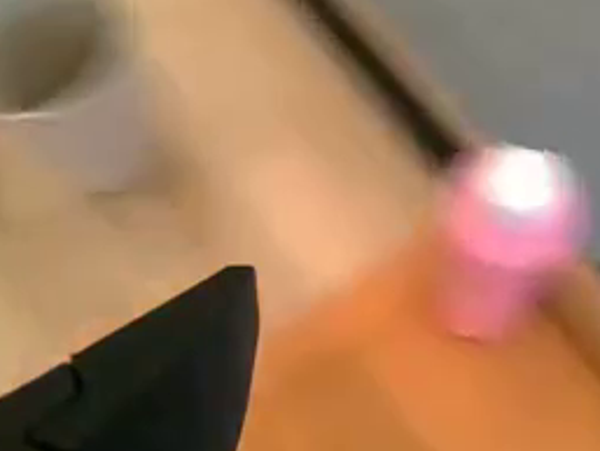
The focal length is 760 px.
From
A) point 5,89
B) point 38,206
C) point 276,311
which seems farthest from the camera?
point 38,206

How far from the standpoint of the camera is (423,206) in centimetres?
44.6

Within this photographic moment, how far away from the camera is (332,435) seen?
0.406 metres

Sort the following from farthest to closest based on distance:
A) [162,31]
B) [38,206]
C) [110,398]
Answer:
[162,31] → [38,206] → [110,398]

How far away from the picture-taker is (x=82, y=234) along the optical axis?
0.460 m

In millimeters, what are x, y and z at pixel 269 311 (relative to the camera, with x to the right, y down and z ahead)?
(-15, 48, 433)

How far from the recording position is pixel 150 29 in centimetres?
50.8

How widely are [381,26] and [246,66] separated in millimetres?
91

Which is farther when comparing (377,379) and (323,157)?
(323,157)

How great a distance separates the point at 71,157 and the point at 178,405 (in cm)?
34.9

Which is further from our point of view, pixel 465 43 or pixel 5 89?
pixel 465 43

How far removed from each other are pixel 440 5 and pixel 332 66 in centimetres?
108.9

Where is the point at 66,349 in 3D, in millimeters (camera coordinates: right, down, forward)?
(-125, 66, 436)

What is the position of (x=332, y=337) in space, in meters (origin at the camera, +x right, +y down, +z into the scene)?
(0.019, 0.061, 0.424)

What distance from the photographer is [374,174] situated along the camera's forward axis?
456 millimetres

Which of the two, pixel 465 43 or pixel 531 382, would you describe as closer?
pixel 531 382

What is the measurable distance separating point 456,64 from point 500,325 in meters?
1.122

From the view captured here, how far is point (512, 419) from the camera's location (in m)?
0.399

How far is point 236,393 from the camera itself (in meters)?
0.100

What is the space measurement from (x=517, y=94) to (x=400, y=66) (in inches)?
39.78

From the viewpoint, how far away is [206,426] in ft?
0.290

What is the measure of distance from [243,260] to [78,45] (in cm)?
14.7

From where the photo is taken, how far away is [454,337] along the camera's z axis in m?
0.417
